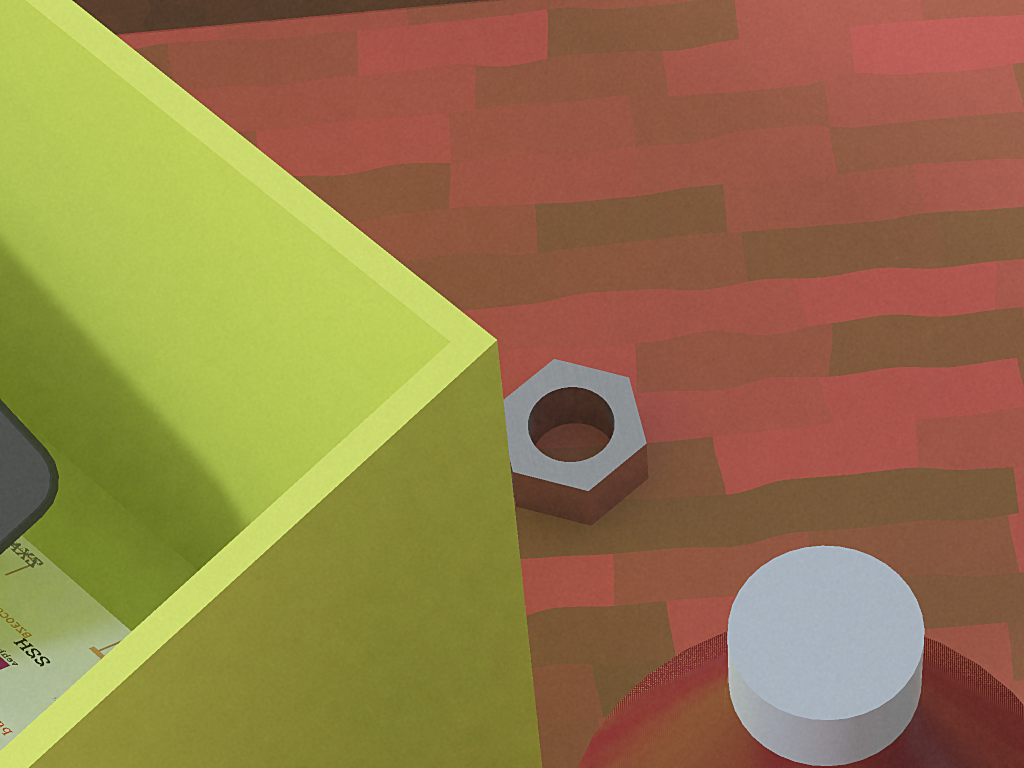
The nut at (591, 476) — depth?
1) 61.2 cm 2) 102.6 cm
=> 2
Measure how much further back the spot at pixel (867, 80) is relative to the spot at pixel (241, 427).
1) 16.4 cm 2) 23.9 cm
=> 1
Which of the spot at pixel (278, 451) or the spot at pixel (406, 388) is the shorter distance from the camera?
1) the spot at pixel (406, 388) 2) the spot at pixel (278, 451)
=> 1
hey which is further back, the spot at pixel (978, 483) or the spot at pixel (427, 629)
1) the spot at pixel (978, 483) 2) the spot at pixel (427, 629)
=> 1
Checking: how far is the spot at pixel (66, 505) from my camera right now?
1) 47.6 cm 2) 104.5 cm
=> 2
